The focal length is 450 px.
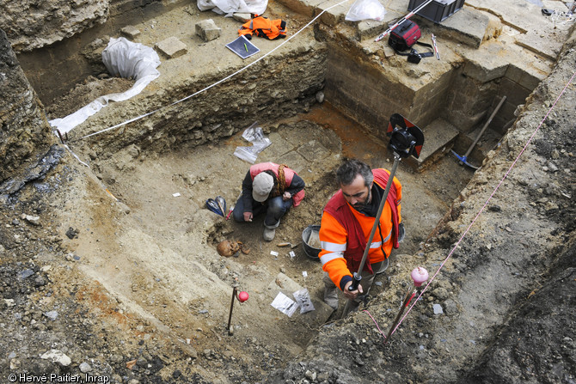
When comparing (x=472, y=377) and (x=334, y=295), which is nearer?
(x=472, y=377)

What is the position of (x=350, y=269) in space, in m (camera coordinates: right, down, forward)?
(0.61, 0.76, 4.45)

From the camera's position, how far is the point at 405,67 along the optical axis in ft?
21.1

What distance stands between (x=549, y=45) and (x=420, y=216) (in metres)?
3.33

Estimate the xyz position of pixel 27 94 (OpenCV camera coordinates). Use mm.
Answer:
(-2392, -901, 4172)

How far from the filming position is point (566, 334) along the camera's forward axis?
108 inches

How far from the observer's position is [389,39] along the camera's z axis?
667cm

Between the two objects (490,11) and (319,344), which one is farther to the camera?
(490,11)

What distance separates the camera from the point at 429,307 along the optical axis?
3.44 metres

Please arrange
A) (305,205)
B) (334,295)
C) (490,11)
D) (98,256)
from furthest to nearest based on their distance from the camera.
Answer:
1. (490,11)
2. (305,205)
3. (334,295)
4. (98,256)

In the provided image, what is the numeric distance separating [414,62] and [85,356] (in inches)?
215

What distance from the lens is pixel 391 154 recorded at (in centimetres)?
704

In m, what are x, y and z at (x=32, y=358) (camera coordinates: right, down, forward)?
(-1.69, 1.10, 2.99)

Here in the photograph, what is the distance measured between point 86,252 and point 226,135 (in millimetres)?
3366

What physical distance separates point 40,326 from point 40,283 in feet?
1.37

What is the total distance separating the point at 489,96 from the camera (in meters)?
6.88

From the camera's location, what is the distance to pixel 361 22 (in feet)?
21.8

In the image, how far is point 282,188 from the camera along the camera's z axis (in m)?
5.72

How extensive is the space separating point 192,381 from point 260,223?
2972mm

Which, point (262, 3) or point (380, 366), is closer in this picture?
point (380, 366)

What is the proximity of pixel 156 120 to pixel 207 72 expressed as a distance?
94 centimetres

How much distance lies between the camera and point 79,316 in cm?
339

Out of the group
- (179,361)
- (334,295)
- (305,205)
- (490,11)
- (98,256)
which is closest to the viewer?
(179,361)
